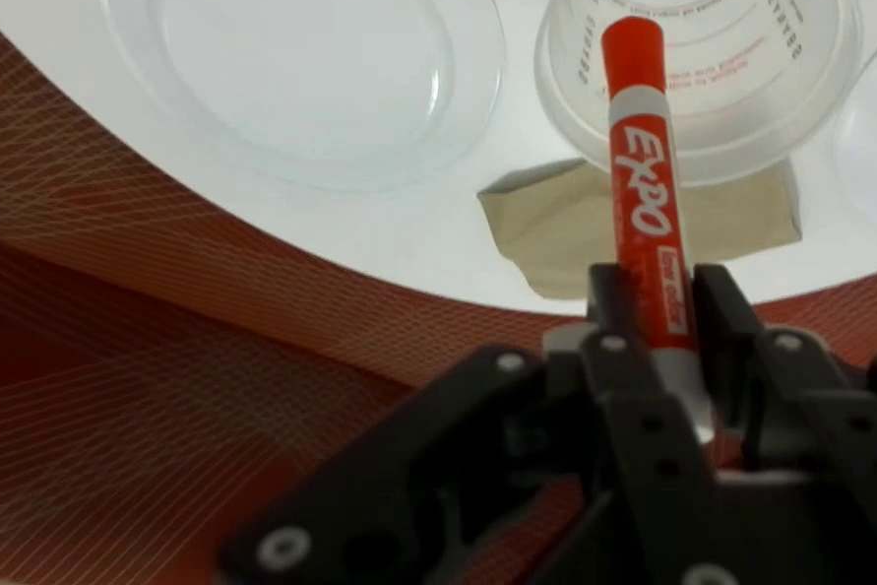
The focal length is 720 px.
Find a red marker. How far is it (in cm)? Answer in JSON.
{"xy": [649, 238], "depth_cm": 16.4}
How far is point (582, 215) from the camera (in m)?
0.41
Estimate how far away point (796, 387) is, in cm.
11.0
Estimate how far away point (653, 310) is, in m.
0.15
